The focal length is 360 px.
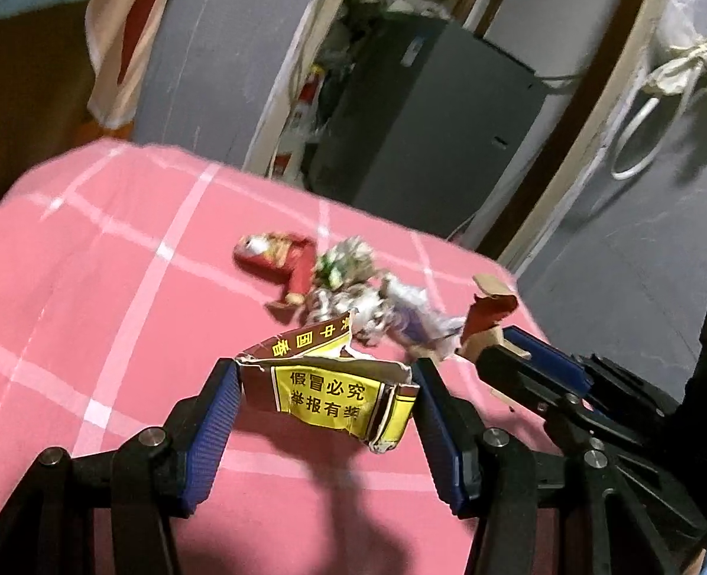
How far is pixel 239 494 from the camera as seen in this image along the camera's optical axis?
0.116 m

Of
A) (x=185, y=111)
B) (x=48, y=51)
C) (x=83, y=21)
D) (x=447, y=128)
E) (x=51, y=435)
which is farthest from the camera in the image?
(x=447, y=128)

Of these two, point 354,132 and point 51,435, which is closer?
point 51,435

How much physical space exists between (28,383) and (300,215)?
0.241m

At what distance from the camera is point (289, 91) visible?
21.18 inches

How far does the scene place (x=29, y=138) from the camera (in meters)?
0.172

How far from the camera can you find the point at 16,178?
173 mm

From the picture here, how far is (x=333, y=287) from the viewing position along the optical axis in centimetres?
22.6

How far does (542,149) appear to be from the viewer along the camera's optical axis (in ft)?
2.793

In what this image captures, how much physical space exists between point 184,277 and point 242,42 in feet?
1.549

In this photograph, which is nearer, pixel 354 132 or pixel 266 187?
pixel 266 187

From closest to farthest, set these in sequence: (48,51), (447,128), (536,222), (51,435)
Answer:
(51,435), (48,51), (536,222), (447,128)

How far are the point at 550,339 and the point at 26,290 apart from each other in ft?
3.461

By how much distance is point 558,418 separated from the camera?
12.5cm

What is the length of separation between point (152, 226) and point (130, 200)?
1.02 inches

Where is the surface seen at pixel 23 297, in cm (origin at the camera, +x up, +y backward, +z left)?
(-0.6, -10.5, 13.7)

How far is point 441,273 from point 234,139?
0.436m

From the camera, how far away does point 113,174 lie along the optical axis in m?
0.191

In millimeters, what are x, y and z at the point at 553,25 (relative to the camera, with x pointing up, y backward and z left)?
(999, -976, -815)

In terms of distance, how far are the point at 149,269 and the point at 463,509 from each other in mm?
173

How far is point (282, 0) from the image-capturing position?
42.0cm

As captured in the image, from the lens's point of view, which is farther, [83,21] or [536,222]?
[536,222]

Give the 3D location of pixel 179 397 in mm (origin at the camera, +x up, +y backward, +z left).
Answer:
(-47, -133, 71)
